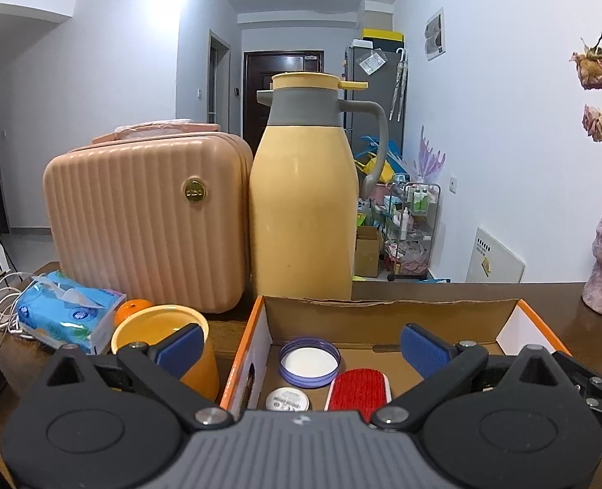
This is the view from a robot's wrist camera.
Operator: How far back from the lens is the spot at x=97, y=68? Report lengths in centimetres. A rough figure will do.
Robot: roughly 207 cm
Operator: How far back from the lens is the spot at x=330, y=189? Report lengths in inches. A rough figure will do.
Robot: roughly 13 in
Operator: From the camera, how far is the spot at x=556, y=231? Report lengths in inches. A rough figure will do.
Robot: roughly 30 in
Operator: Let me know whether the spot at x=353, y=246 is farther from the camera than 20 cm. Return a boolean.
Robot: true
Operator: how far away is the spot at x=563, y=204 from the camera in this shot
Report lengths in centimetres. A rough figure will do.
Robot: roughly 73 cm
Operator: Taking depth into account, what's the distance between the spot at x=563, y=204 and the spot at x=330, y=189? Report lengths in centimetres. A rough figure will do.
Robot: roughly 92 cm
